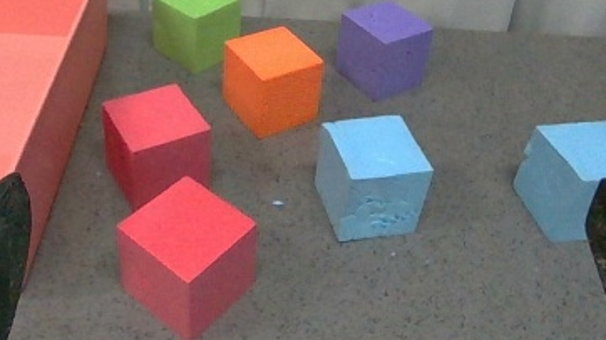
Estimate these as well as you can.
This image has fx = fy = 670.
With the camera held level facing north, which way from centre lies the smooth block at pixel (188, 245), east or west?
a: east
b: west
b: west

If objects in the photo were listed from top to bottom, which of the red cube at pixel (159, 139) or the smooth block at pixel (188, 245) would come later?
a: the smooth block
b: the red cube
a: the smooth block

